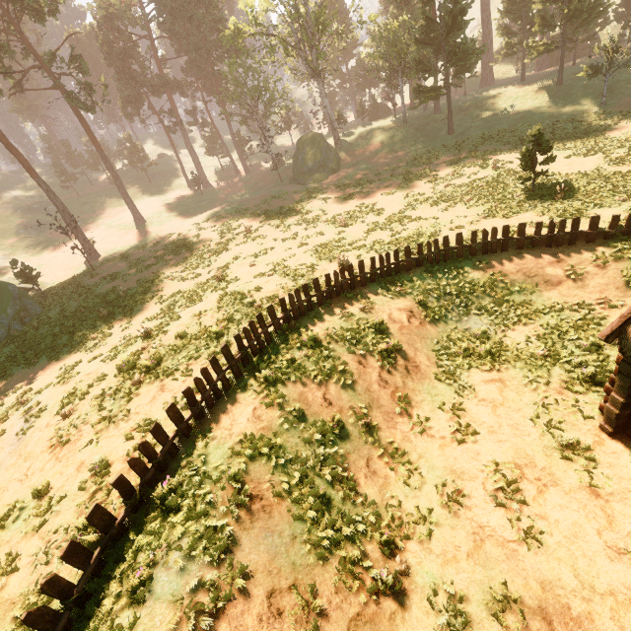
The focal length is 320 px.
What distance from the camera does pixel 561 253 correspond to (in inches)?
531

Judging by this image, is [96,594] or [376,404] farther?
[376,404]

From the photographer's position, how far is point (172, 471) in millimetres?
7637

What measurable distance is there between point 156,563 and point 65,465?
4.64 m

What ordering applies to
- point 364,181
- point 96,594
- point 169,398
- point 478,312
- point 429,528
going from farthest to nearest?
point 364,181, point 478,312, point 169,398, point 429,528, point 96,594

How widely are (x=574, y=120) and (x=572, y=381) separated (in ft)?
96.5

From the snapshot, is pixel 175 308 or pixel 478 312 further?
pixel 175 308

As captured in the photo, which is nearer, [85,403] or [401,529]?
[401,529]

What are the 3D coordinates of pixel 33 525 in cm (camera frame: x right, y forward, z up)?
(-636, 711, -474)

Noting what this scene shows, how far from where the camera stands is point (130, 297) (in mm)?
22625

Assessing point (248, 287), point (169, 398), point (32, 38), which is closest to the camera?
point (169, 398)

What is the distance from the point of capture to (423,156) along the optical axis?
33.2 m

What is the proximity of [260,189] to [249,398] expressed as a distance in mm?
42111

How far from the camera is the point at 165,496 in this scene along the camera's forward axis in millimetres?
7102

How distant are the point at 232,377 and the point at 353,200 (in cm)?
2317

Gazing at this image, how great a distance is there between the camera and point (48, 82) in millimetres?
77438

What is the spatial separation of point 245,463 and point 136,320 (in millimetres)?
15019

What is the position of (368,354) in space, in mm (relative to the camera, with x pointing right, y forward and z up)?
(1950, 11664, -1440)

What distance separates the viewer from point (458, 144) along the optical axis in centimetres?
3203

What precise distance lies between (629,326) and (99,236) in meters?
52.0

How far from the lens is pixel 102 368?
505 inches

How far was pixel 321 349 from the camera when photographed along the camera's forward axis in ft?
38.2

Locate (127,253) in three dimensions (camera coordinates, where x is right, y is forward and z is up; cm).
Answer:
(-1957, 3288, 642)
